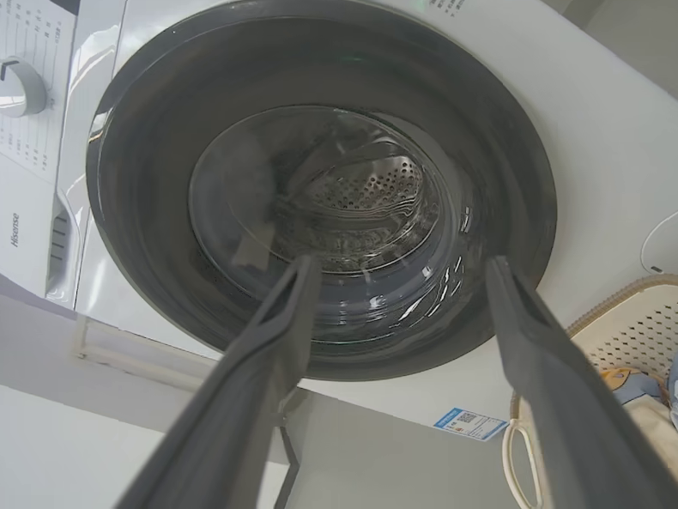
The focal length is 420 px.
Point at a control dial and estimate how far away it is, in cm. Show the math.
Location: (20, 87)
Edge pixels: (9, 58), (20, 116)
Apparent size = √((20 - 9)² + (116 - 58)²) = 59 px
Physical size ≈ 5.3 cm
Depth = focal length · physical size / apparent size = 420 · 5.3 / 59 = 37.7 cm
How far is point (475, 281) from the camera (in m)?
0.485
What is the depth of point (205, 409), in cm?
6.5
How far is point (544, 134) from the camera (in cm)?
41.5
